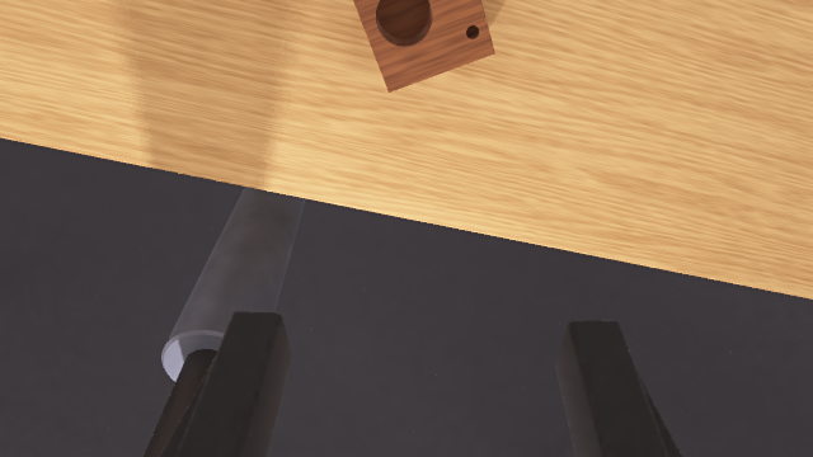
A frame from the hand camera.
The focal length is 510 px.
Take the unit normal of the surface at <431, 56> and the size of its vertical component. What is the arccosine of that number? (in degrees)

~0 deg

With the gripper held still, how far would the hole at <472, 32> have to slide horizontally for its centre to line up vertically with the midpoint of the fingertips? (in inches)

~1.9 inches

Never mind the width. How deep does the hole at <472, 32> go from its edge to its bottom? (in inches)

~0.3 inches

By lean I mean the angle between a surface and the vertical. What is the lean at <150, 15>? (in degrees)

~90 deg

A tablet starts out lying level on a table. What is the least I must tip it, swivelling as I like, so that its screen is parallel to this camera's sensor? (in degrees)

~33 deg

